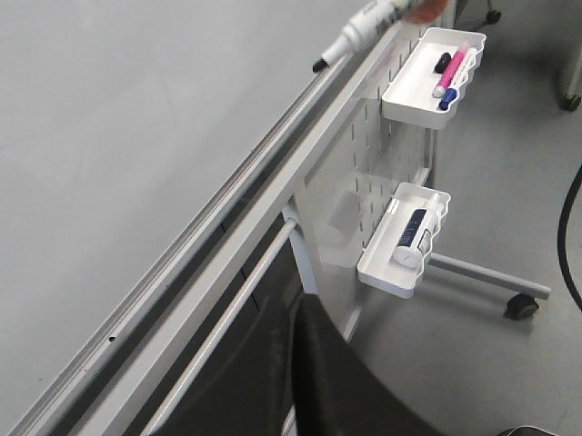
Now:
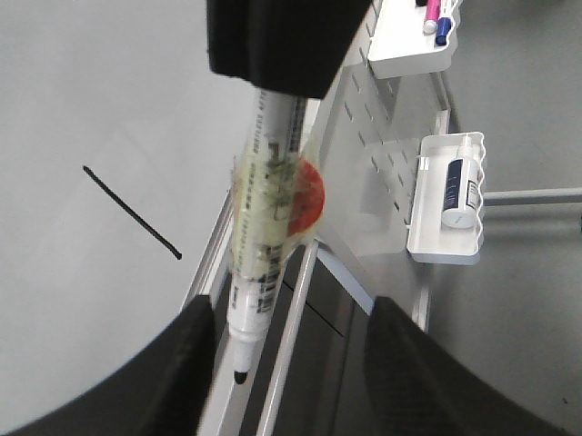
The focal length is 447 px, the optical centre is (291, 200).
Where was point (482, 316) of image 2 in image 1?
[395, 358]
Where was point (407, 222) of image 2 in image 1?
[364, 246]
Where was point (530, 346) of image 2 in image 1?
[426, 397]
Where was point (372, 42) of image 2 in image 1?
[389, 86]
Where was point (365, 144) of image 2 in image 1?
[355, 165]
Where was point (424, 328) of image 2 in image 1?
[347, 338]
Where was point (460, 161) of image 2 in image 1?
[424, 211]
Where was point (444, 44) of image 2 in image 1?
[445, 109]
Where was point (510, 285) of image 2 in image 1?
[428, 339]
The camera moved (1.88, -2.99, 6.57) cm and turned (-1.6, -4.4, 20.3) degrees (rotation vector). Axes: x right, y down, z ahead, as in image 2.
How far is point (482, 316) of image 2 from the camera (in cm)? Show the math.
Same point in image 1: (395, 358)
Lens distortion: small
Without the rotation = (395, 358) rotated by (1.6, 4.4, -20.3) degrees = (478, 296)
Shift in y = 296 - 316 = -20 px
Pixels from centre = 296 - 200 = 96 px
Depth = (focal length * move down - pixels from centre * move ahead) / shift = (447 * (-2.99) - 96 * 6.57) / (-20) = (-1336.53 - 630.72) / (-20) = -1967.25 / (-20) = 98.4 cm
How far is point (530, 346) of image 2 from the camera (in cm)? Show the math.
Same point in image 1: (426, 397)
Lens distortion: small
Without the rotation = (426, 397) rotated by (1.6, 4.4, -20.3) degrees = (522, 322)
Shift in y = 322 - 346 = -24 px
Pixels from centre = 322 - 200 = 122 px
Depth = (focal length * move down - pixels from centre * move ahead) / shift = (447 * (-2.99) - 122 * 6.57) / (-24) = (-1336.53 - 801.54) / (-24) = -2138.07 / (-24) = 89.1 cm
